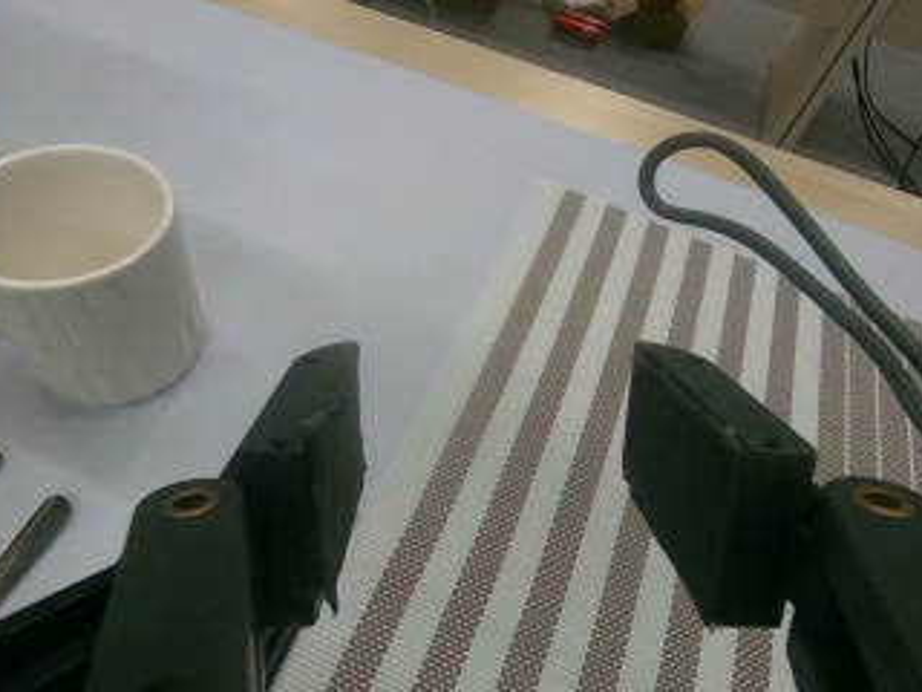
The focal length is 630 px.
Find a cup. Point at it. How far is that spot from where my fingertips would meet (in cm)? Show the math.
Where the fingertips would meet: at (486, 384), depth ≈ 11.2 cm
Cup: at (59, 223), depth ≈ 21.2 cm
Ahead = object depth − fingertip depth = 21.2 − 11.2 = 10.0 cm
Right of the fingertips ≈ -13.8 cm
Down from the fingertips ≈ -4.9 cm
Straight-line distance = √(ahead² + right² + down²) = √(10.0² + (-13.8)² + (-4.9)²) = 17.7 cm
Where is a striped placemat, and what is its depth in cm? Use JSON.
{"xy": [511, 592], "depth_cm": 20.2}
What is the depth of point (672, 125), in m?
0.41
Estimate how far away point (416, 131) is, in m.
0.34
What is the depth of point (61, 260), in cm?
22.2
